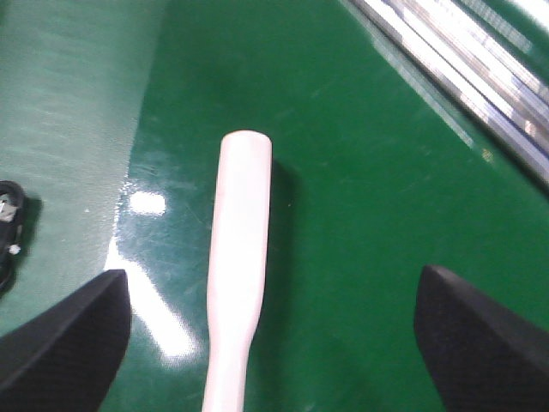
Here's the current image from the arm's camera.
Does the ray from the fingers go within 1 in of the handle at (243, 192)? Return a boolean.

false

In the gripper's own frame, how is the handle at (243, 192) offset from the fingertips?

left 0.8 in, down 1.4 in and forward 6.9 in

